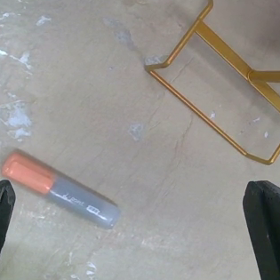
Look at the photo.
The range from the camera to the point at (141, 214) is 39 cm.
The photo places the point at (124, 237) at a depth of 39 cm.
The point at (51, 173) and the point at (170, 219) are 14 cm apart.
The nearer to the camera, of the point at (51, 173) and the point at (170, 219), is the point at (51, 173).
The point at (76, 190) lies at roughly 36 cm from the camera.
